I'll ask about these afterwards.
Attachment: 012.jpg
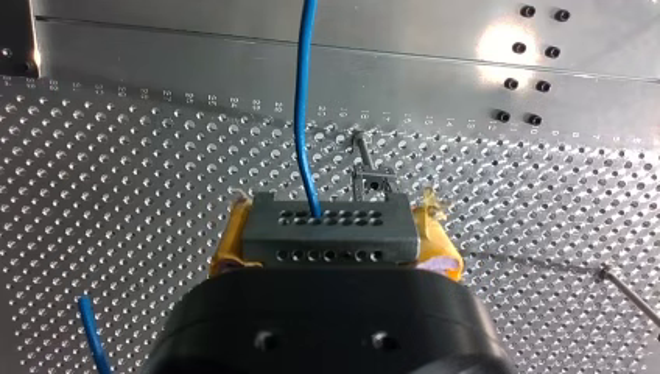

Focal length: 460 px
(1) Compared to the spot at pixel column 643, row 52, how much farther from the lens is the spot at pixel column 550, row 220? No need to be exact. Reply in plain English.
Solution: The difference in camera distance, the spot at pixel column 550, row 220 minus the spot at pixel column 643, row 52, is 6 centimeters.
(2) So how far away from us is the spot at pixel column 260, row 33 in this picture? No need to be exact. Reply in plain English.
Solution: The spot at pixel column 260, row 33 is at a depth of 40 centimeters.
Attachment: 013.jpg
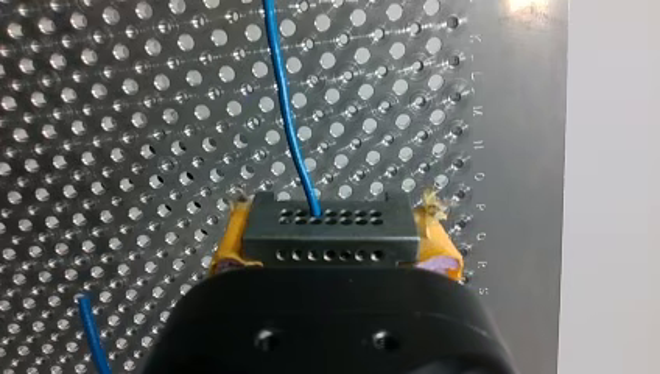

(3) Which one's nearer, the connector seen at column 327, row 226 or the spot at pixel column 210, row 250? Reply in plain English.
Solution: In the depth comparison of the connector seen at column 327, row 226 and the spot at pixel column 210, row 250, the closer one is the connector seen at column 327, row 226.
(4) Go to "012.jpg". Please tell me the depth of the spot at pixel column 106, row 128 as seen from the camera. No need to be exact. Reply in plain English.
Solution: Seen from the camera, the spot at pixel column 106, row 128 lies at a depth of 43 centimeters.
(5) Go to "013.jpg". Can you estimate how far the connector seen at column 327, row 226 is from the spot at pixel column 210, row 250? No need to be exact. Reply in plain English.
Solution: distance from the spot at pixel column 210, row 250 to the connector seen at column 327, row 226 is roughly 21 centimeters
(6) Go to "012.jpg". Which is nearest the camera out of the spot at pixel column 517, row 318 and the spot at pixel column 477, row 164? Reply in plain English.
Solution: The spot at pixel column 517, row 318 and the spot at pixel column 477, row 164 differ in depth, and the closer of them is the spot at pixel column 477, row 164.
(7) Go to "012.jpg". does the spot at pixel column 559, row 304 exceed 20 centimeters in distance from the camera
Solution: Yes.
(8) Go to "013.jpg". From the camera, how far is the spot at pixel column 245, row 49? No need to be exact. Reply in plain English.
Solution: The spot at pixel column 245, row 49 appears at a camera distance of 27 centimeters.
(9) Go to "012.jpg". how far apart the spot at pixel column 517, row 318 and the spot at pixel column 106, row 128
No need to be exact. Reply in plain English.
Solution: Measured point to point, the spot at pixel column 517, row 318 and the spot at pixel column 106, row 128 are 47 centimeters apart.
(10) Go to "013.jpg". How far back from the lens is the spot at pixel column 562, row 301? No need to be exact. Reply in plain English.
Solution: The spot at pixel column 562, row 301 appears at a camera distance of 32 centimeters.
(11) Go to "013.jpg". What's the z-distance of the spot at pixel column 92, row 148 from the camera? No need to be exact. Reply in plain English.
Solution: As far as I can tell, the spot at pixel column 92, row 148 is 30 centimeters from the camera.
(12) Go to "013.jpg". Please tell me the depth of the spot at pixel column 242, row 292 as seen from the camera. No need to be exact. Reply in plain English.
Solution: The distance between the camera and the spot at pixel column 242, row 292 comes out to 8 centimeters.
